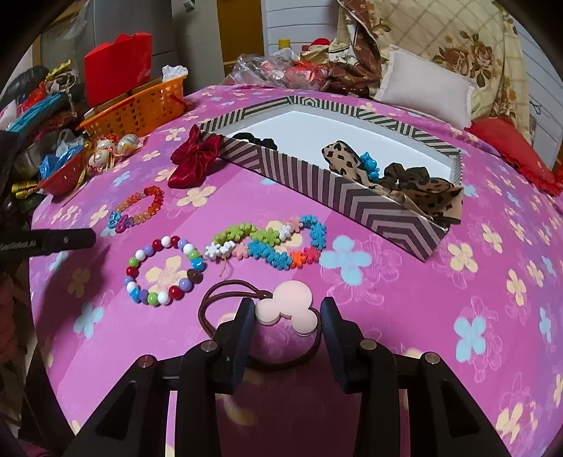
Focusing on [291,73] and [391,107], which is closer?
[391,107]

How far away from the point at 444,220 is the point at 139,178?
361 mm

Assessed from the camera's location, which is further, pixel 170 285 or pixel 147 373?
pixel 170 285

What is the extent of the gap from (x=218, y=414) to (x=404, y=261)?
16.3cm

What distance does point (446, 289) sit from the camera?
129 mm

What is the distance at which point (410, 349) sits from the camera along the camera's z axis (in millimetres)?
106

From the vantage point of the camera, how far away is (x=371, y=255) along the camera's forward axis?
153mm

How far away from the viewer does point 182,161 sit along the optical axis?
25.9 centimetres

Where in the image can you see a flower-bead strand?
(271, 243)

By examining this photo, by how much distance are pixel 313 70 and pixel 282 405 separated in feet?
3.345

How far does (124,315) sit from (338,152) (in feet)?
0.750

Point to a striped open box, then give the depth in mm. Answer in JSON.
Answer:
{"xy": [317, 178], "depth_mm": 171}

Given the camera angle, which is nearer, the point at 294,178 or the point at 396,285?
the point at 396,285

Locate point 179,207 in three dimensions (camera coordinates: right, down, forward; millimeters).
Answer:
(-105, -43, 200)

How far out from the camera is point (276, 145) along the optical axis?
0.253 m

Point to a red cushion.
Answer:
[510, 151]

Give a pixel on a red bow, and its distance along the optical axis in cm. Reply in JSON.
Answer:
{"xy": [194, 158], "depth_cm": 23.3}

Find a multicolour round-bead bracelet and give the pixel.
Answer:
(164,271)

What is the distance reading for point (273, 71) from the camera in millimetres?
721

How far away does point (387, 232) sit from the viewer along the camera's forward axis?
15.5cm

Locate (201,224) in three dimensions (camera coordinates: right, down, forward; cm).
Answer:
(-7.3, -2.3, 18.3)

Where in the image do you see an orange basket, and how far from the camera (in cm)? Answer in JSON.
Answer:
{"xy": [137, 107], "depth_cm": 35.4}

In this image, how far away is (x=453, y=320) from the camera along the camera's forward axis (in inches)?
4.46
